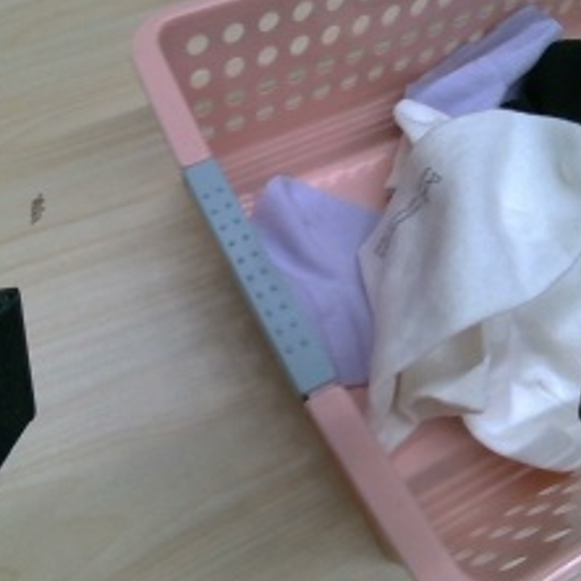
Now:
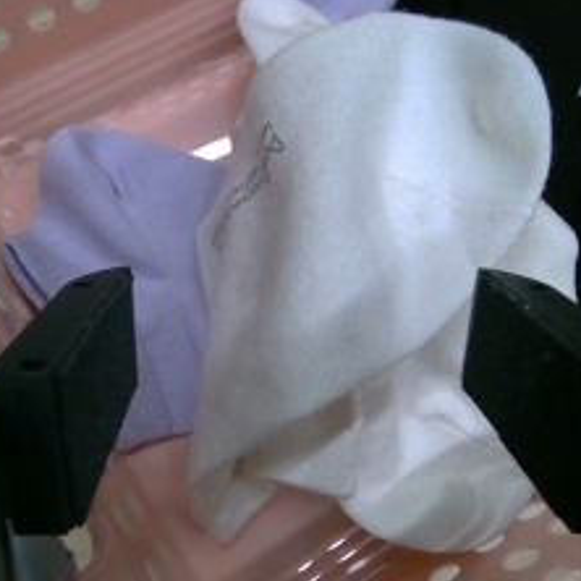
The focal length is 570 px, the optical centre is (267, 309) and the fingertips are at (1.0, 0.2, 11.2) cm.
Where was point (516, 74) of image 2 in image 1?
out of view
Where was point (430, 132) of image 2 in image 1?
[530, 182]
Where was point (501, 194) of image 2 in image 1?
out of view
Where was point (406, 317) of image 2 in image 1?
[523, 281]
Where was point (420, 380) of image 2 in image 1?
[522, 355]
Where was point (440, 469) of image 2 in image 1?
[541, 421]
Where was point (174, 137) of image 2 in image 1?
[340, 192]
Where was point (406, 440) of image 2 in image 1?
[515, 401]
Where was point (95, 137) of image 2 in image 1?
[293, 184]
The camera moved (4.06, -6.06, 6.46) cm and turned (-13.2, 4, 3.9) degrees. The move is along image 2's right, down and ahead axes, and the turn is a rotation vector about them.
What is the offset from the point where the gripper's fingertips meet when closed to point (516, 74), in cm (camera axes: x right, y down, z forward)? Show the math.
In image 1: out of view, so can't triangulate
Estimated depth: about 13.1 cm
Right of the camera = (x - centre x) * depth / focal length = (516 - 267) * 13.1 / 570 = 5.7 cm
Down from the camera = (y - centre y) * depth / focal length = (74 - 309) * 13.1 / 570 = -5.4 cm
Offset = (right, down, depth) - fingertips = (5.7, -5.4, 13.1) - (1.0, 0.2, 11.2) = (4.7, -5.6, 1.9) cm
Between the fingers? no
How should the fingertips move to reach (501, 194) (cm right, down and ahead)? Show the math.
In image 1: out of view, so can't triangulate
Estimated depth: about 13.4 cm
Right of the camera = (x - centre x) * depth / focal length = (501 - 267) * 13.4 / 570 = 5.5 cm
Down from the camera = (y - centre y) * depth / focal length = (194 - 309) * 13.4 / 570 = -2.7 cm
Offset = (right, down, depth) - fingertips = (5.5, -2.7, 13.4) - (1.0, 0.2, 11.2) = (4.5, -2.9, 2.2) cm
Between the fingers? no
